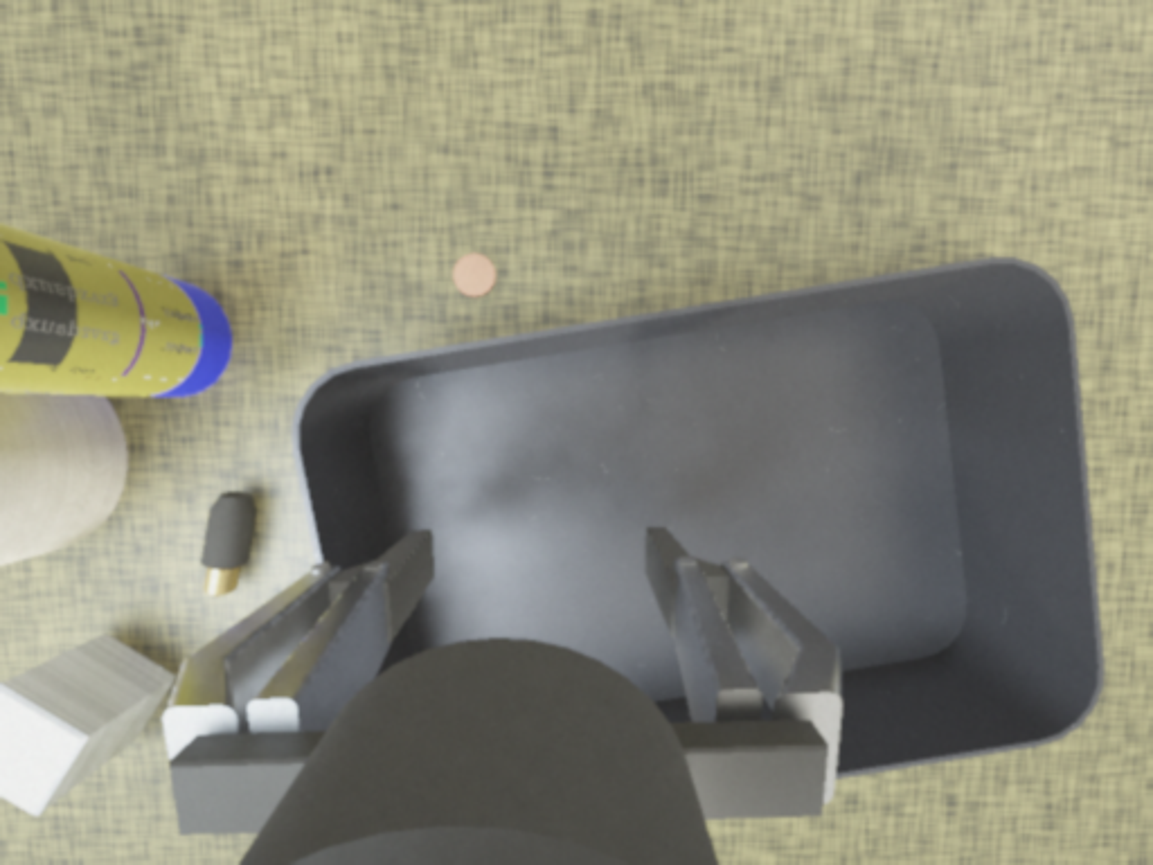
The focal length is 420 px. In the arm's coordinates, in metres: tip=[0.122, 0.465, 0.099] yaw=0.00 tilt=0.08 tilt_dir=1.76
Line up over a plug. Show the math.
Plug: at (228, 541)
Going straight down, the gripper lands at: (545, 528)
Error right in the image: about -0.131 m
Error up in the image: about -0.001 m
Image right, in the arm's axes = (cos(yaw), sin(yaw)) = (cos(0.00), sin(0.00)) = (1.000, 0.000)
Image up, in the arm's axes = (-sin(yaw), cos(yaw)) = (0.000, 1.000)
Move = error right * image right + error up * image up = -0.131 * (1.000, 0.000) + (-0.001) * (0.000, 1.000) = (-0.131, -0.001) m
New position = tip + move = (0.122, 0.465) + (-0.131, -0.001) = (-0.009, 0.464) m
Distance to move = sqrt((-0.131)^2 + (-0.001)^2) = 0.131 m
Already lined up (within 0.02 m)? 0.131 >= 0.02, so no
